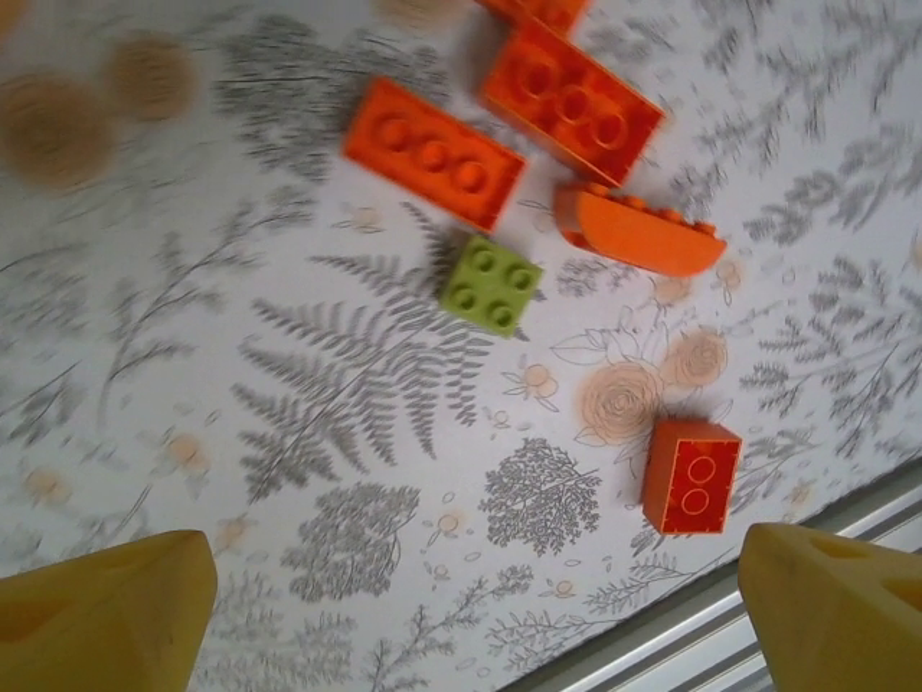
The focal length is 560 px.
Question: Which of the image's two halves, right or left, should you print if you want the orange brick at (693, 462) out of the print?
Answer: Left

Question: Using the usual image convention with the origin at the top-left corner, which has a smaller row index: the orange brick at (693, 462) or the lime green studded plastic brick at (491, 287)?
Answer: The lime green studded plastic brick

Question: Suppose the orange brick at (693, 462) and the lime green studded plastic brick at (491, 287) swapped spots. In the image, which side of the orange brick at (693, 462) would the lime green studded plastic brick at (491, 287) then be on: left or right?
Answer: Right

